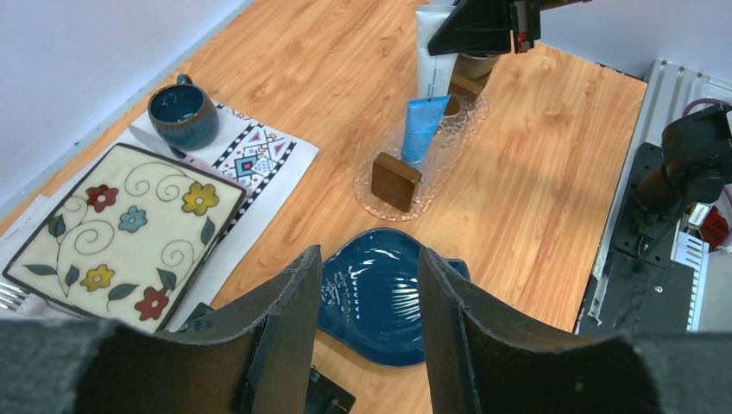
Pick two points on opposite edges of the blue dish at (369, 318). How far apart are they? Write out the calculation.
Physical size: about 14.9 cm
Edge pixels: (368, 231), (372, 360)
Size in the image = sqrt((372 - 368)^2 + (360 - 231)^2) = 129 px
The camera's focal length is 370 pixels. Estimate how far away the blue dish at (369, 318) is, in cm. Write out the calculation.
Depth = focal length * physical size / size in the image = 370 * 14.9 / 129 = 42.7 cm
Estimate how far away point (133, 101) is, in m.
0.60
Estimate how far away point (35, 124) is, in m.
0.50
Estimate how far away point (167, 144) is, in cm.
53.9
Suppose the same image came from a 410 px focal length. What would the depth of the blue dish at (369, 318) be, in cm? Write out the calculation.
Depth = focal length * physical size / size in the image = 410 * 14.9 / 129 = 47.4 cm
